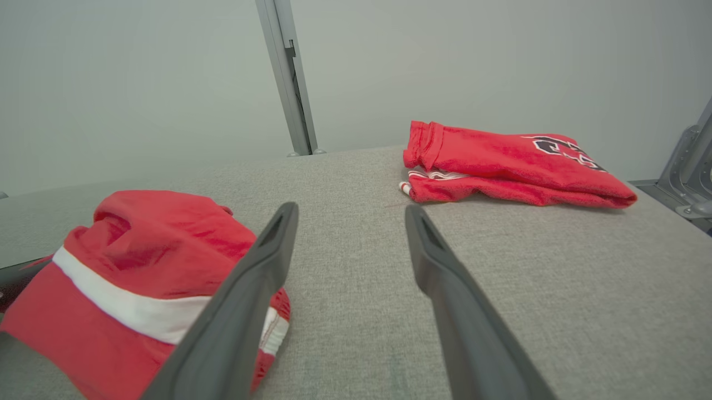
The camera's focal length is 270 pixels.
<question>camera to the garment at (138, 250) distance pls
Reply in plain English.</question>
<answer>The depth of the garment at (138, 250) is 6.5 in.</answer>
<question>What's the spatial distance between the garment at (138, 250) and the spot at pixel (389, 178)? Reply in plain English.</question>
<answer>A straight line from the garment at (138, 250) to the spot at pixel (389, 178) would be 9.4 in long.</answer>
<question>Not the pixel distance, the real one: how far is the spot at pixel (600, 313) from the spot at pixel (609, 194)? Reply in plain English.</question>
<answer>The distance separating the spot at pixel (600, 313) and the spot at pixel (609, 194) is roughly 4.9 in.</answer>
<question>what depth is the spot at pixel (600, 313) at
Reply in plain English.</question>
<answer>In camera coordinates, the spot at pixel (600, 313) has a depth of 6.5 in.</answer>
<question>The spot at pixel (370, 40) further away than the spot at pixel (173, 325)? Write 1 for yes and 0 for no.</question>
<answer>1</answer>
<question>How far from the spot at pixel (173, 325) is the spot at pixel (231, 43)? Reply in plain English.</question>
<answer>The distance from the spot at pixel (231, 43) to the spot at pixel (173, 325) is 23.6 in.</answer>
